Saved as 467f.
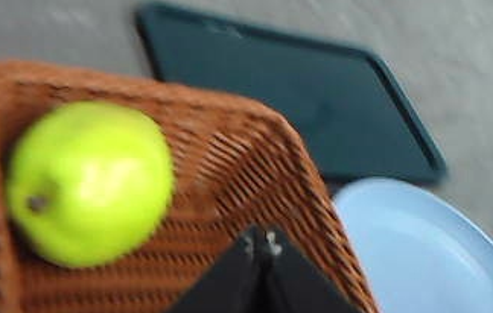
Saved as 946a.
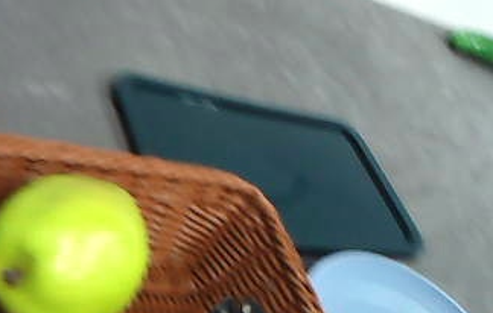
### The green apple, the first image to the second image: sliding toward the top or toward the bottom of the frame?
toward the bottom

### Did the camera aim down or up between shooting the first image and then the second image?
up

